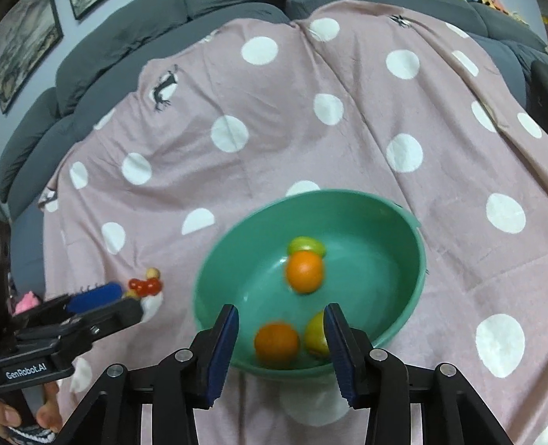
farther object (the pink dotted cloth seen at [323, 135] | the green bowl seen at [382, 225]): The pink dotted cloth
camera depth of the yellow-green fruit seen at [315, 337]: 0.182 metres
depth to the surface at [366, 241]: 0.259 metres
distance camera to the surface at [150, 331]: 0.295 metres
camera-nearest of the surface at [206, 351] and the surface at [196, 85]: The surface at [206, 351]
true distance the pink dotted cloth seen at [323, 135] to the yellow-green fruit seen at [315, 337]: 0.376 metres
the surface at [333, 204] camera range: 0.269 metres
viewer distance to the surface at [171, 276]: 0.381 metres
